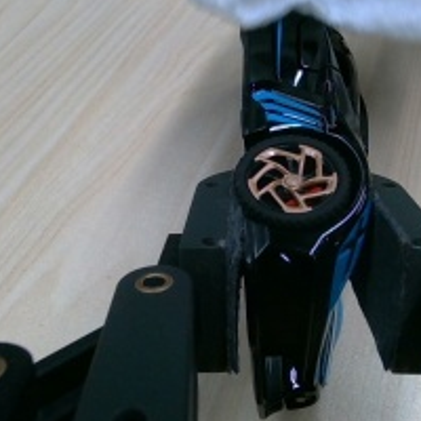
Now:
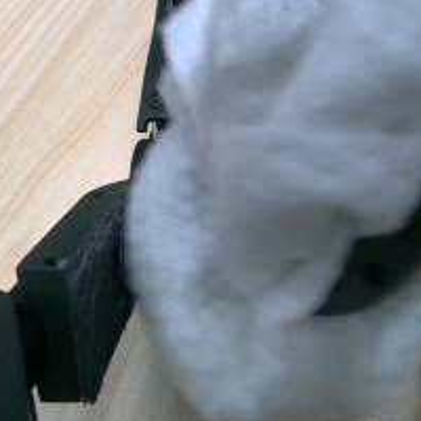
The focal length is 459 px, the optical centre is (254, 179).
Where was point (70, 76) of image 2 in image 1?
[95, 132]
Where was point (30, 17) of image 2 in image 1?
[58, 79]
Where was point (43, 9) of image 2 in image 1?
[70, 73]
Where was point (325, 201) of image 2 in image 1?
moved
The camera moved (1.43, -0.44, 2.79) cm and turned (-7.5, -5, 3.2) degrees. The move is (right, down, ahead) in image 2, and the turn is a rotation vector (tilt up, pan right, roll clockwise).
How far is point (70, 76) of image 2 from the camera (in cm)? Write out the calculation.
In image 1: (95, 132)
Lens distortion: small
Without the rotation = (95, 132) rotated by (7.5, 5, -3.2) degrees = (132, 80)
Shift in x = 132 − 70 = 62 px
Pixels from centre = 132 − 254 = -122 px
Depth = (focal length × move right − pixels from centre × move ahead) / shift = (459 × 1.43 − (-122) × 2.79) / 62 = (656.37 − (-340.38)) / 62 = 996.75 / 62 = 16.1 cm
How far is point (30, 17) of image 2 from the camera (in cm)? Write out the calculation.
In image 1: (58, 79)
Lens distortion: small
Without the rotation = (58, 79) rotated by (7.5, 5, -3.2) degrees = (91, 29)
Shift in x = 91 − 30 = 61 px
Pixels from centre = 91 − 254 = -163 px
Depth = (focal length × move right − pixels from centre × move ahead) / shift = (459 × 1.43 − (-163) × 2.79) / 61 = (656.37 − (-454.77)) / 61 = 1111.14 / 61 = 18.2 cm
